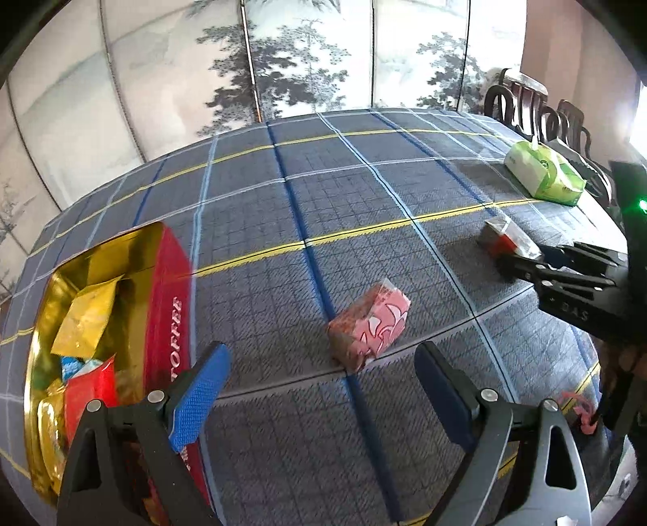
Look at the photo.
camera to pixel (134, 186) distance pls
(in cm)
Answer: 32.0cm
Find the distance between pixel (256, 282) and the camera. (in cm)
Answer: 18.8cm
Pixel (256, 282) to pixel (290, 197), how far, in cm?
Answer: 10.8cm
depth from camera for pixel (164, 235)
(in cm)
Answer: 15.6cm
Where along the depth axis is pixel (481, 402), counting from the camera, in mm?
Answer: 61mm
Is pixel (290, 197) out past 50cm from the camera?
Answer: no
